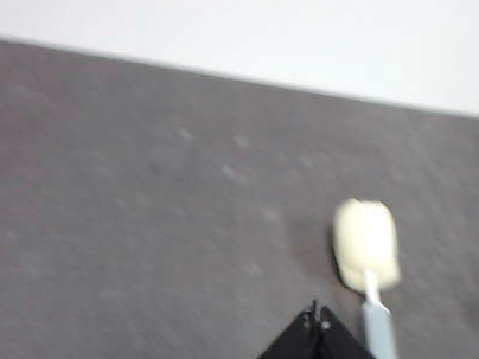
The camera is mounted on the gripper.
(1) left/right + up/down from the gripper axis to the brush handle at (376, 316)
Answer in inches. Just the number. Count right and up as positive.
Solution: (+1.9, -5.9)
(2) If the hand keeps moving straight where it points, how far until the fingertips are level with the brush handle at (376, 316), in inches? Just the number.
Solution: 9.9
